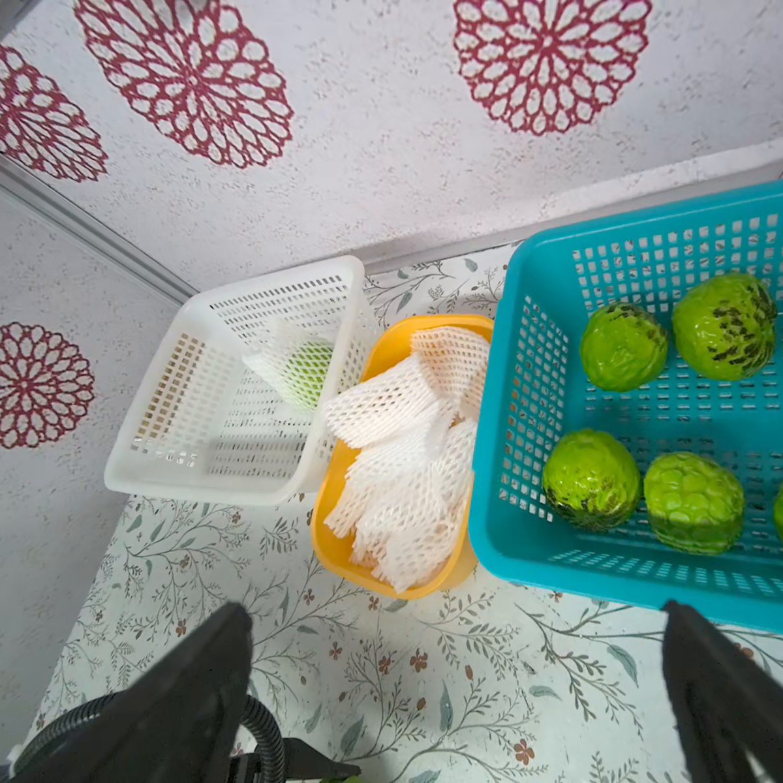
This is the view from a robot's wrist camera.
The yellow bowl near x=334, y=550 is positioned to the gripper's left.
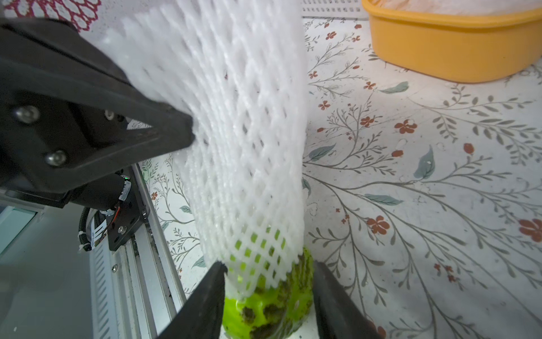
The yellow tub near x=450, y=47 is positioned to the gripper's right.
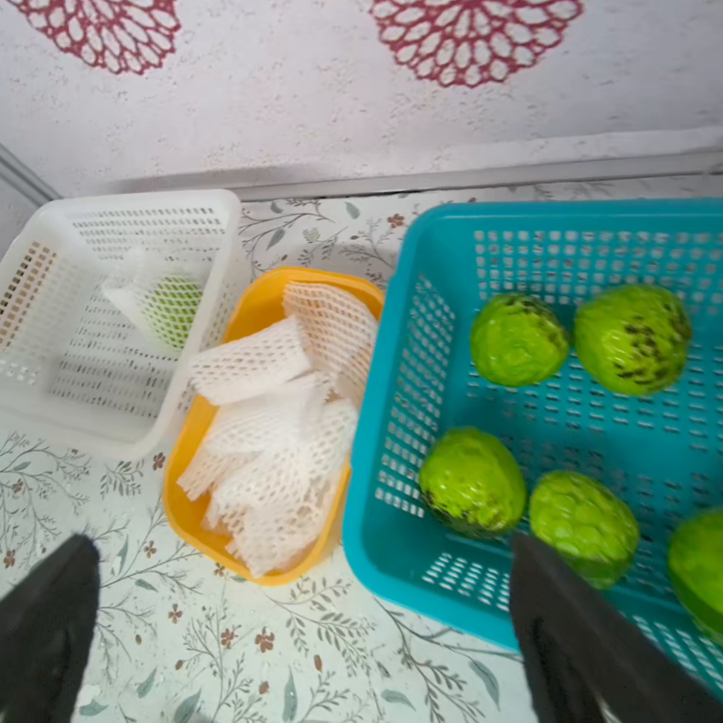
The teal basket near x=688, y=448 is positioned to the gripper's right.
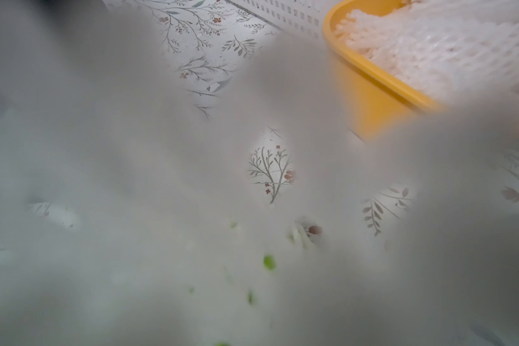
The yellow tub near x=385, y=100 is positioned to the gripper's right.
